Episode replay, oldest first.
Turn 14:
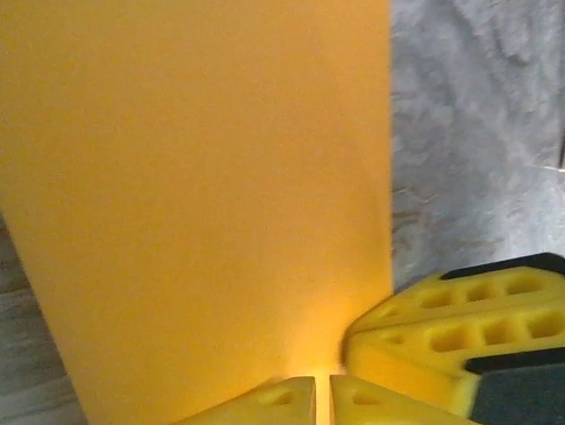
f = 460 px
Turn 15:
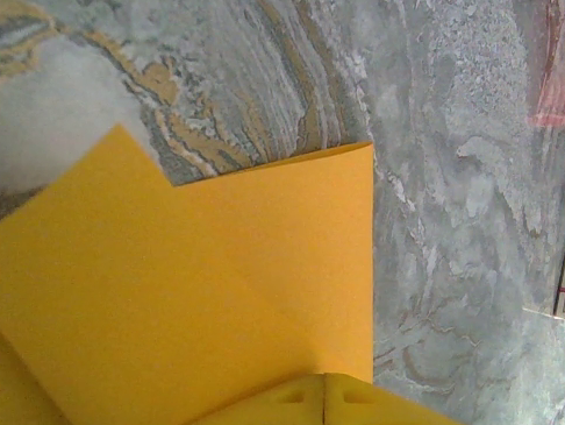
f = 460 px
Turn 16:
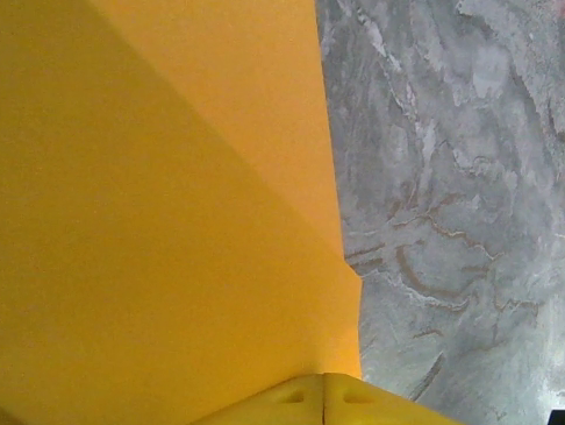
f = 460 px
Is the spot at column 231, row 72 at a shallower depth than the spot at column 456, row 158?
Yes

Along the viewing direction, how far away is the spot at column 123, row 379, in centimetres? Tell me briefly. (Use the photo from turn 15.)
Approximately 6.1 centimeters.

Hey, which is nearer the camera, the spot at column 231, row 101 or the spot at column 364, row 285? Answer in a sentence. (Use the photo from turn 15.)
It looks like the spot at column 231, row 101 is nearer.

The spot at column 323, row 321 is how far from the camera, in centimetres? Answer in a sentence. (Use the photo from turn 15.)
It's roughly 9.0 centimeters from the lens.

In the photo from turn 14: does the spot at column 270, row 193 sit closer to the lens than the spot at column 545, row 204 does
Yes

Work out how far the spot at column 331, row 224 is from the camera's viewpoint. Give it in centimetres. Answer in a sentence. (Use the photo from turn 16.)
It's roughly 8.9 centimeters from the lens.

